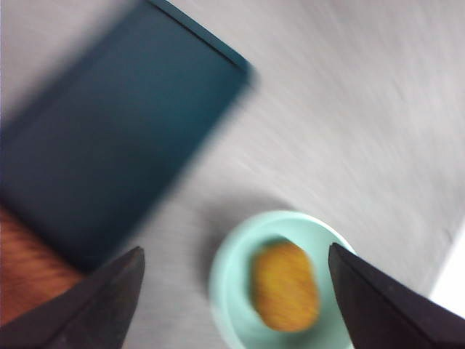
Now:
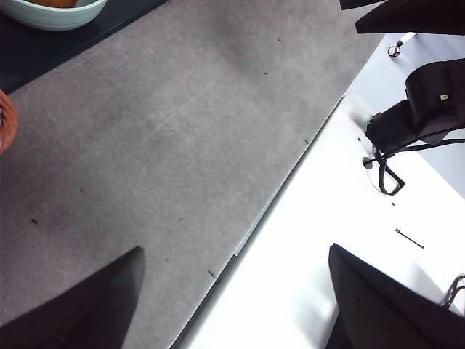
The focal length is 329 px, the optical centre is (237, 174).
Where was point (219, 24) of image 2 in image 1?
[321, 107]
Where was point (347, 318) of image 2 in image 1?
on the gripper
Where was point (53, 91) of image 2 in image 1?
[157, 243]
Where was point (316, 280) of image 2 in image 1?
out of view
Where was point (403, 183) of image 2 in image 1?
out of view
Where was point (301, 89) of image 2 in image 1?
[435, 165]
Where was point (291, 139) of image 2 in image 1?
[425, 242]
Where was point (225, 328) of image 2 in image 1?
out of view
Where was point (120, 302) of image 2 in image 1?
on the gripper
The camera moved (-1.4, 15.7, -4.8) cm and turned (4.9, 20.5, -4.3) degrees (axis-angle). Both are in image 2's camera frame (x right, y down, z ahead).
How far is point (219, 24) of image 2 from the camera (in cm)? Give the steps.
Same point in image 1: (321, 107)
Lens distortion: small
Without the rotation = (321, 107) rotated by (-4.9, -20.5, 4.3) degrees = (205, 139)
Shift in y = 139 - 24 = 115 px
Pixels from centre = 139 - 174 = -35 px
Depth = (focal length * move down - pixels from centre * move ahead) / shift = (329 * 15.7 - (-35) * (-4.8)) / 115 = (5165.3 - 168) / 115 = 4997.3 / 115 = 43.5 cm
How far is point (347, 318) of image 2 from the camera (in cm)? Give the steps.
Same point in image 1: it moves with the camera, so can't triangulate
Depth by eye: about 10.6 cm
